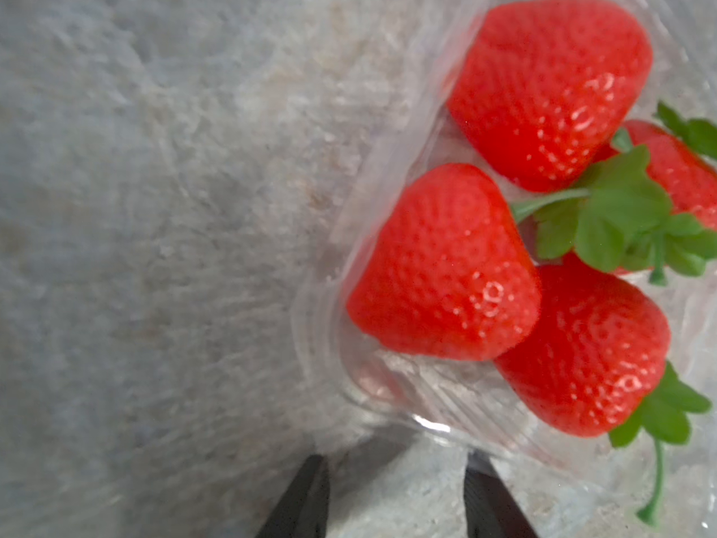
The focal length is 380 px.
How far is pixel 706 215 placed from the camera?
83mm

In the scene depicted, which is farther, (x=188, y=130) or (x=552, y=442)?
(x=552, y=442)

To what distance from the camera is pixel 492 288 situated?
2.83 inches

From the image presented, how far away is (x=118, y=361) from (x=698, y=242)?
129 mm

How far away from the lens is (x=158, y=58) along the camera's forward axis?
8.0 cm

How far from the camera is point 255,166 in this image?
3.45 inches

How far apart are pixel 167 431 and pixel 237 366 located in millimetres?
19

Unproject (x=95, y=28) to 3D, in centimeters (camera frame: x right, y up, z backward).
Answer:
(-5.0, 4.3, -7.6)

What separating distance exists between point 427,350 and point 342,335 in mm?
26

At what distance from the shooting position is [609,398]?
8.0 cm

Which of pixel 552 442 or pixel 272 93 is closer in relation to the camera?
pixel 272 93

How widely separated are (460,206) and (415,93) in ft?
0.124

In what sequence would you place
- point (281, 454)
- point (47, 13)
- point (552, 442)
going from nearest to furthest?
point (47, 13) → point (281, 454) → point (552, 442)

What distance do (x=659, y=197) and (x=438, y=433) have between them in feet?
0.266

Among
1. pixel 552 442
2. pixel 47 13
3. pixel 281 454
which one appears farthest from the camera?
pixel 552 442

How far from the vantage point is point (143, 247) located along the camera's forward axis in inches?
3.31

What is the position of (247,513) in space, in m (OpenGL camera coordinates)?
(-0.026, -0.056, -0.098)

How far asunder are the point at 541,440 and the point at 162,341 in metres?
0.117

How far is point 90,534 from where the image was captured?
8.9 centimetres

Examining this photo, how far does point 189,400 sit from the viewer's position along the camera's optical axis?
0.298 ft

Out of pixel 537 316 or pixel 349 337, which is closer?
pixel 537 316

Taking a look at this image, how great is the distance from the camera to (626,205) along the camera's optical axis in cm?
7.7

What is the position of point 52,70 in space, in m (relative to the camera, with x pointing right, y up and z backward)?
(-0.056, 0.035, -0.076)
